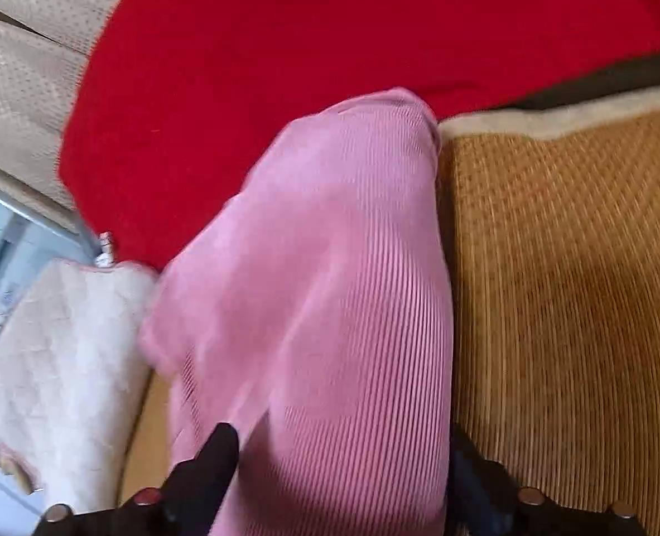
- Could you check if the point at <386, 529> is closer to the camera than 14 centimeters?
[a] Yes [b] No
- a
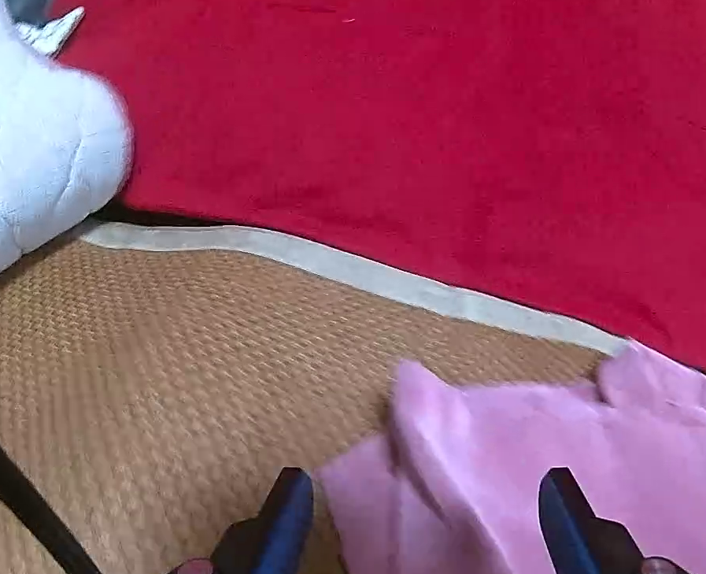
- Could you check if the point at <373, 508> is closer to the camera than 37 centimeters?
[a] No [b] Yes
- b
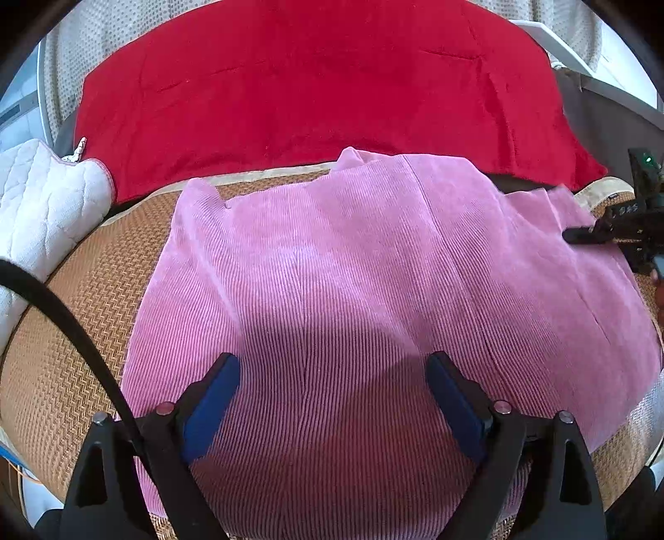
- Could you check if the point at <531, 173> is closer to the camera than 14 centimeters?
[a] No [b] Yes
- a
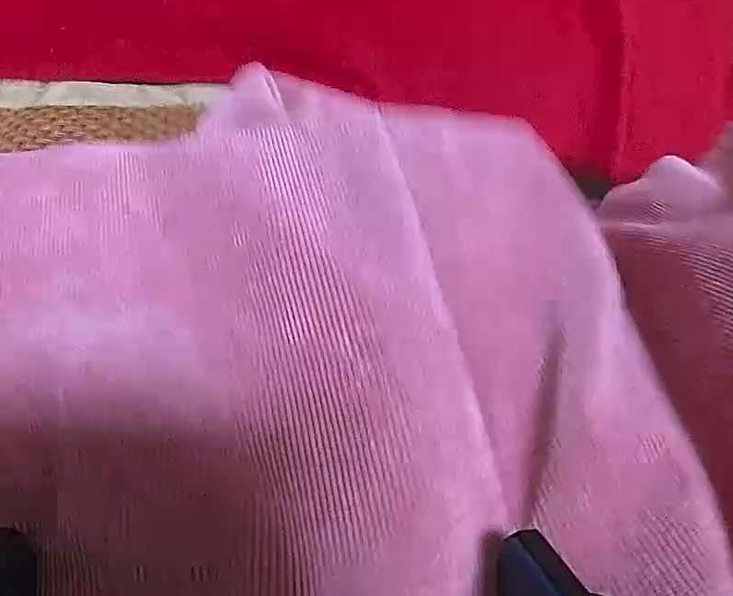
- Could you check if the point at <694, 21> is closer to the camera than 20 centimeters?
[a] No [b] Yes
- a
